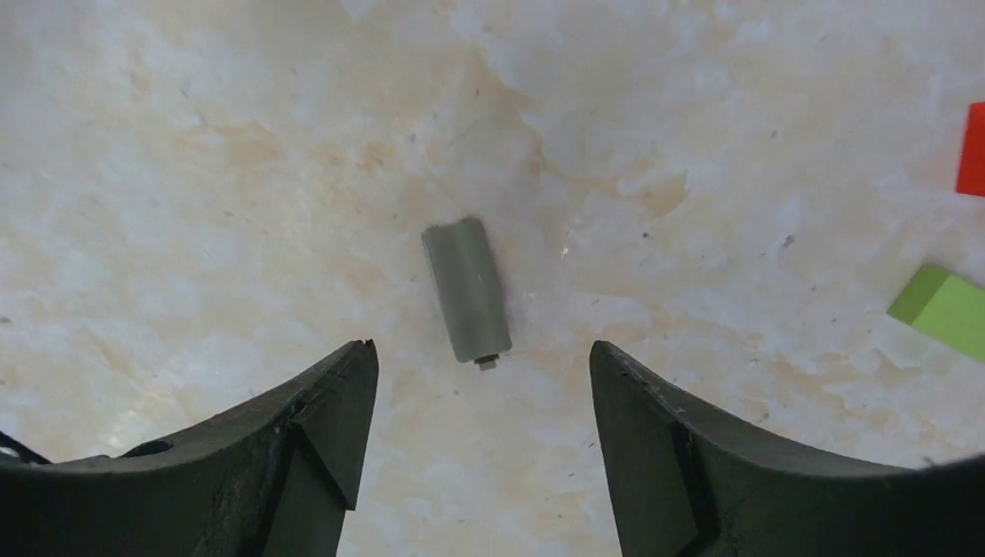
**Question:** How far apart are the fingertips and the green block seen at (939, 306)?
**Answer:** 19.5 centimeters

